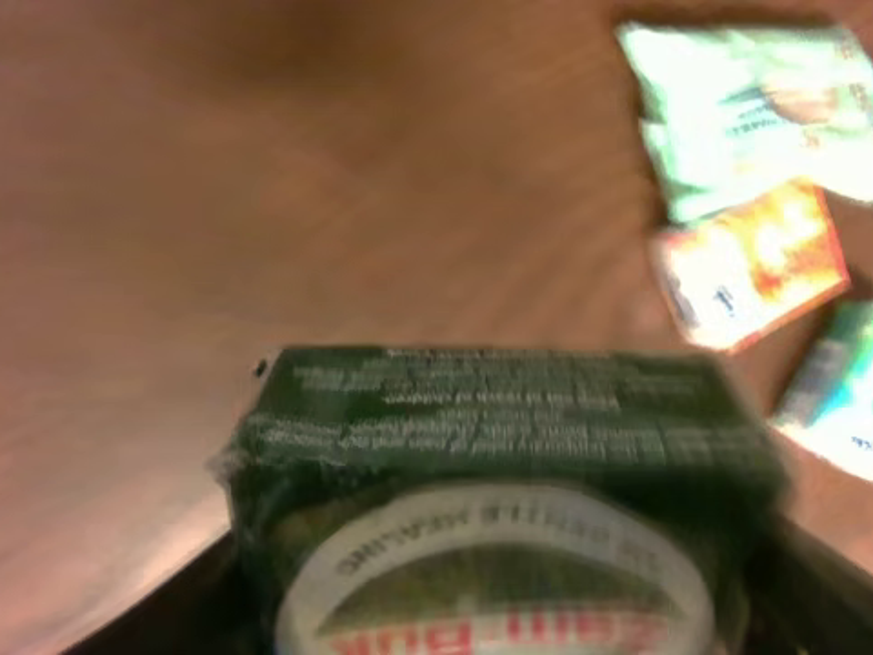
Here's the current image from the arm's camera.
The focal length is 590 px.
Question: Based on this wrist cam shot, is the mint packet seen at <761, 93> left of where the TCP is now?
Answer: no

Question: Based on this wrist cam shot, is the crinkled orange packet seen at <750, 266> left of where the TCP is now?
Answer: no

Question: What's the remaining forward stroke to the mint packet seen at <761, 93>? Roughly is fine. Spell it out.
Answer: nineteen centimetres

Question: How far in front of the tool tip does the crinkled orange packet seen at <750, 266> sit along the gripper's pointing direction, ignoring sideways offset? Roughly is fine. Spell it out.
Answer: seventeen centimetres

